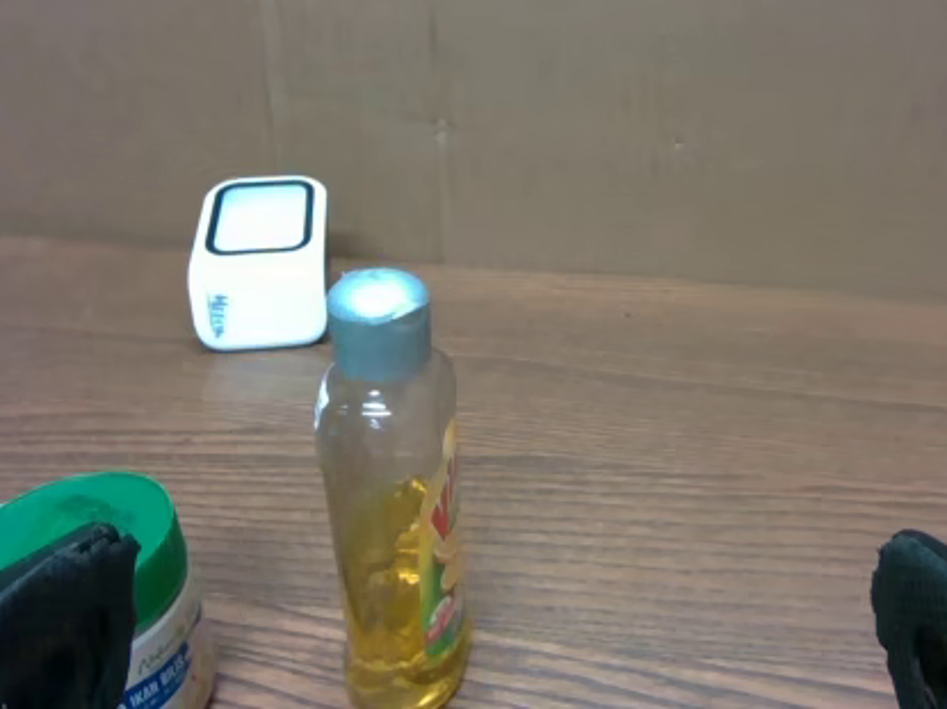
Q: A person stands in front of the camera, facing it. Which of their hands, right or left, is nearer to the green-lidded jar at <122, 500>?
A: Right.
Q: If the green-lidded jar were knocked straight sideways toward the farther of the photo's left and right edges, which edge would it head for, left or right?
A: Right.
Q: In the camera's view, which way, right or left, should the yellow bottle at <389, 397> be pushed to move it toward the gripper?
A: Right.
